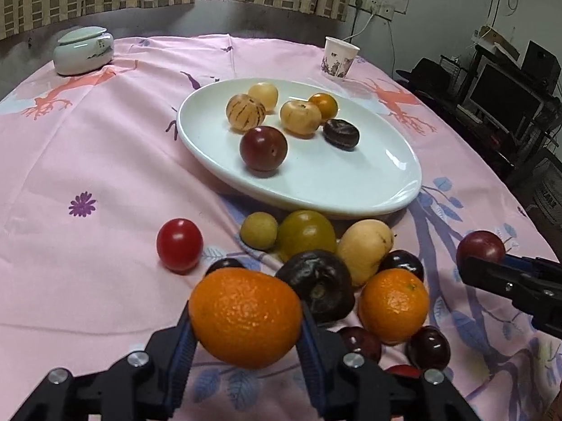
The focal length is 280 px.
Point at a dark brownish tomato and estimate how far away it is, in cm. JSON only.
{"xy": [361, 341], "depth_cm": 13.2}
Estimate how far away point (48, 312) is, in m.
0.140
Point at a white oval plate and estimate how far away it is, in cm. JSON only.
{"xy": [376, 178], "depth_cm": 26.1}
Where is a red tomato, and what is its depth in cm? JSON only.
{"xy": [178, 237], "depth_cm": 16.3}
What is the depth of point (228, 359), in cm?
9.3
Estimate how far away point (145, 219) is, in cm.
19.9
